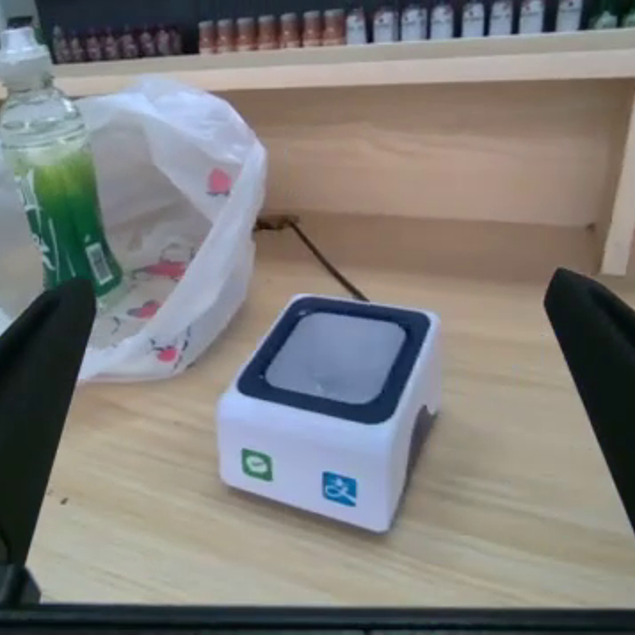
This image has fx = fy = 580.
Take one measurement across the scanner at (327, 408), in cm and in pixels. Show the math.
True span ≈ 12.5 cm
Opposite edges: (296, 508), (361, 301)
Span in pixels = √((361 - 296)² + (508 - 301)²) = 217 px
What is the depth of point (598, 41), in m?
0.451
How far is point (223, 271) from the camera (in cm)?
41.4
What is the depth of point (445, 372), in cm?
39.7
